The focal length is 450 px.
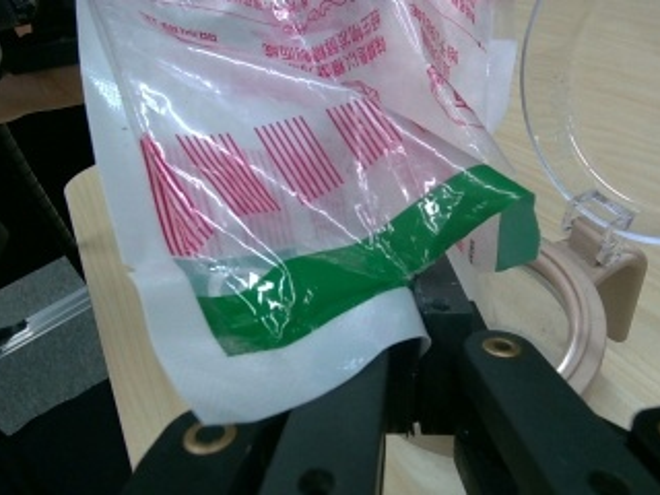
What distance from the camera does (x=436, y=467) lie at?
193 millimetres

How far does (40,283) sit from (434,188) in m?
1.63

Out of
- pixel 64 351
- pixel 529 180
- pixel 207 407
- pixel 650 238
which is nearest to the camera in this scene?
pixel 207 407

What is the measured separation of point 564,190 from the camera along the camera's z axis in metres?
0.14

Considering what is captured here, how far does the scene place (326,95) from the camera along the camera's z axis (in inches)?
3.28

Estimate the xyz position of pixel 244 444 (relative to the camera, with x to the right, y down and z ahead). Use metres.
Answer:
(-0.010, 0.024, 0.056)

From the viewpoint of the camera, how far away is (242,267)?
78 mm

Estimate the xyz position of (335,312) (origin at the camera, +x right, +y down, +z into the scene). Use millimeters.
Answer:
(1, 11, 76)

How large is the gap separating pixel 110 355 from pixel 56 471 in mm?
157

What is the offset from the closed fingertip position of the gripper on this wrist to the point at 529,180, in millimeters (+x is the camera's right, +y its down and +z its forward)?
(121, -53, 188)

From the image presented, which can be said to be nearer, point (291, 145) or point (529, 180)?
point (291, 145)

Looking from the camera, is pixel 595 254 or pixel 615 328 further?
pixel 615 328

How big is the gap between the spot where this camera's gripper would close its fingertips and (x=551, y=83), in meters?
0.08

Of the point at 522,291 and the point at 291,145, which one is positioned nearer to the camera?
the point at 291,145

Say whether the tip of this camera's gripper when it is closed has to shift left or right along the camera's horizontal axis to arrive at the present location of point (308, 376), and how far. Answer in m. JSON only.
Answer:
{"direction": "left", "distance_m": 0.020}

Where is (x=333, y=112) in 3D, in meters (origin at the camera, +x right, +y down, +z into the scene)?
(0.001, -0.025, 0.083)

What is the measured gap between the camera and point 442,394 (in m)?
0.08

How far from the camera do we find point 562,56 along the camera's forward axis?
13.2 cm

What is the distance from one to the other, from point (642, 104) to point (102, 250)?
437 mm

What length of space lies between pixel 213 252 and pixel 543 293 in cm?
11.3

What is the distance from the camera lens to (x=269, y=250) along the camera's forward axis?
0.08m

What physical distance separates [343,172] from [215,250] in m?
0.03

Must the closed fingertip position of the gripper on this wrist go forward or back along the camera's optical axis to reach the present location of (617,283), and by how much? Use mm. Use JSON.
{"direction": "forward", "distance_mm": 41}

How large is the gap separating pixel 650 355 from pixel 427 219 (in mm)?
185

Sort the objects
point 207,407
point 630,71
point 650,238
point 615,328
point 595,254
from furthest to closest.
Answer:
point 630,71
point 615,328
point 595,254
point 650,238
point 207,407

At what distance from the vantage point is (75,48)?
141 millimetres

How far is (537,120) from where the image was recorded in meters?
0.14
